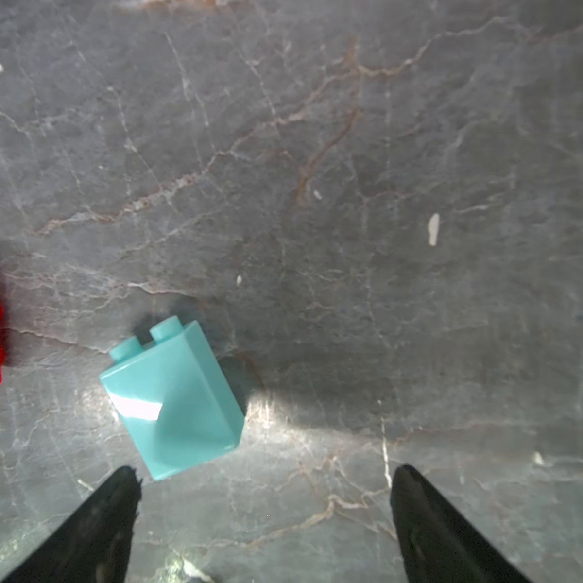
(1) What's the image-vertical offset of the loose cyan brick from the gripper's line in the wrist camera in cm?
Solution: Up by 1.4 centimetres.
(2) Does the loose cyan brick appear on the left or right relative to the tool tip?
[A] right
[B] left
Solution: [B] left
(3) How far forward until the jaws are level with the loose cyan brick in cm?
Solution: 1.4 centimetres.
